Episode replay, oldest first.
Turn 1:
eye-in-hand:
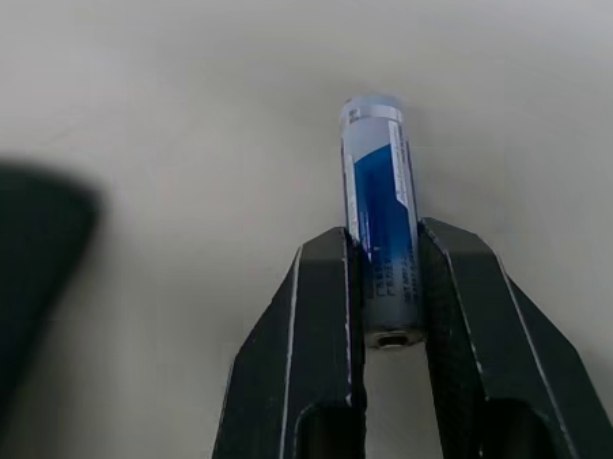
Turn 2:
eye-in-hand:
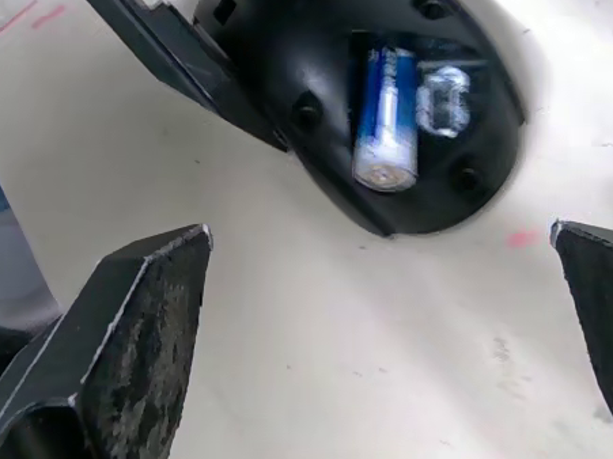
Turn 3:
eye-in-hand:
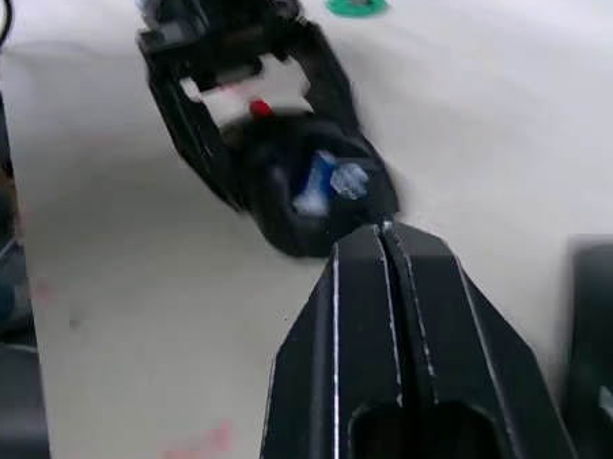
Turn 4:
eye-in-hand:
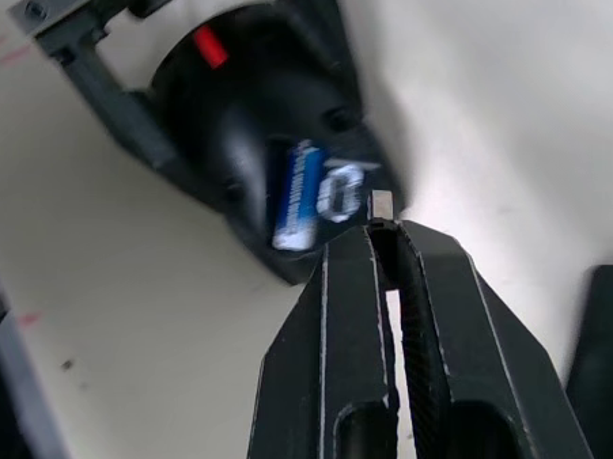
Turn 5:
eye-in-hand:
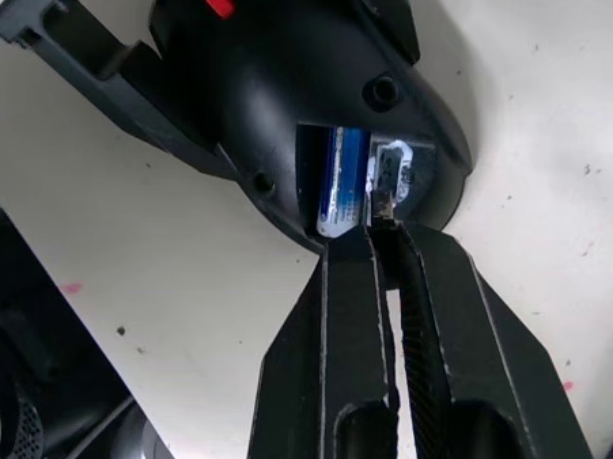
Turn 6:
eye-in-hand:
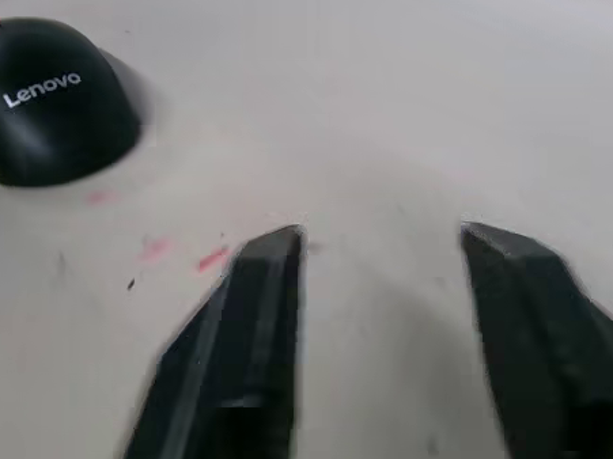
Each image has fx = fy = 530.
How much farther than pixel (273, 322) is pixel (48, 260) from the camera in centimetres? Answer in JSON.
{"result_cm": 10}
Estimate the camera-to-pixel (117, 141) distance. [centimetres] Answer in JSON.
{"result_cm": 20}
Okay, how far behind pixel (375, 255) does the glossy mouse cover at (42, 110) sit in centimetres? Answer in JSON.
{"result_cm": 5}
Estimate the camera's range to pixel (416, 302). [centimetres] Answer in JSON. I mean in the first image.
{"result_cm": 8}
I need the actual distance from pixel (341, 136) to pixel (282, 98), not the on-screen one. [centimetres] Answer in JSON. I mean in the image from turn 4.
{"result_cm": 2}
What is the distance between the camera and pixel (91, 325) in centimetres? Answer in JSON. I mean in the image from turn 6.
{"result_cm": 15}
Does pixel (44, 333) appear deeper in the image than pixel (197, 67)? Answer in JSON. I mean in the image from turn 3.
{"result": false}
